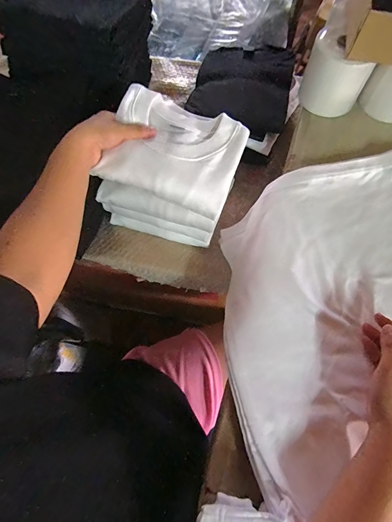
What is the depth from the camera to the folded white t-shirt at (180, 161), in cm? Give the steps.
Edges: (116, 116), (239, 163)
Real size parallel to the image plane ≈ 20.8 cm
Size in pixels = √((239 − 116)² + (163 − 116)²) = 132 px
Focal length ≈ 300 px
Depth = focal length × real size / size in pixels = 300 × 20.8 / 132 = 47.3 cm
